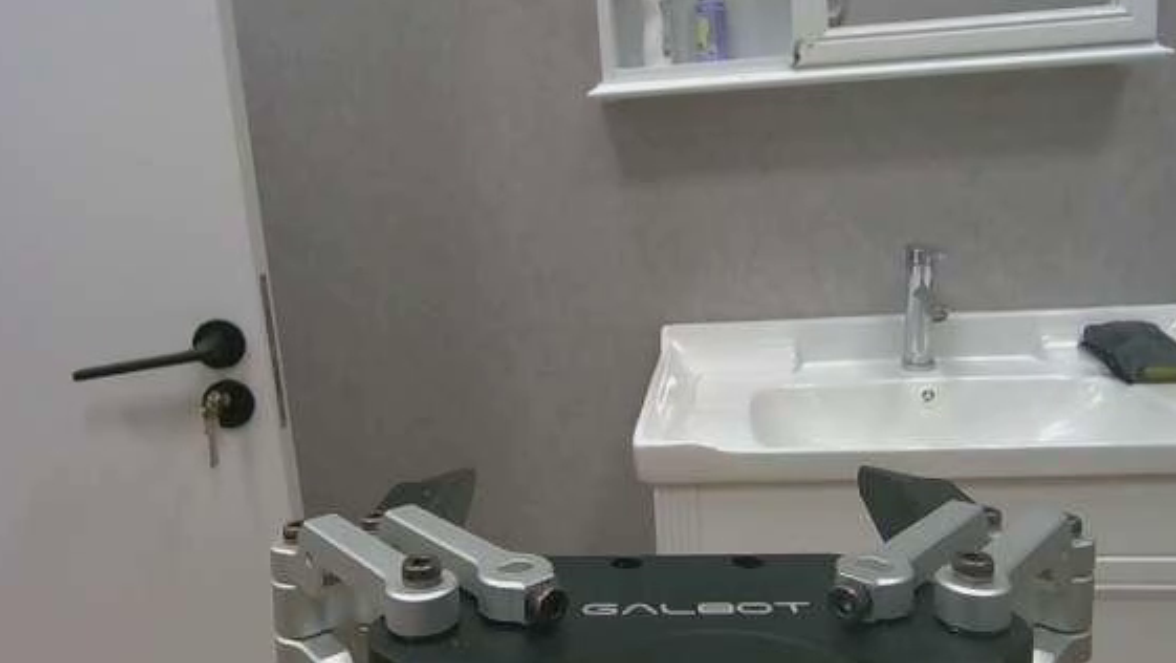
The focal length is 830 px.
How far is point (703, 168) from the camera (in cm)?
124.9
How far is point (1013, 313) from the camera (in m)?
1.24
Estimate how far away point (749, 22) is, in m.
1.20
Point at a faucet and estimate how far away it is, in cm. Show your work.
Position in the image: (923, 313)
Edge pixels: (924, 370), (928, 247)
Apparent size = √((928 − 924)² + (370 − 247)²) = 123 px
Physical size ≈ 18.5 cm
Depth = focal length × physical size / apparent size = 830 × 18.5 / 123 = 124.8 cm
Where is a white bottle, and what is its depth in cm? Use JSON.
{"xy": [657, 30], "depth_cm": 116.2}
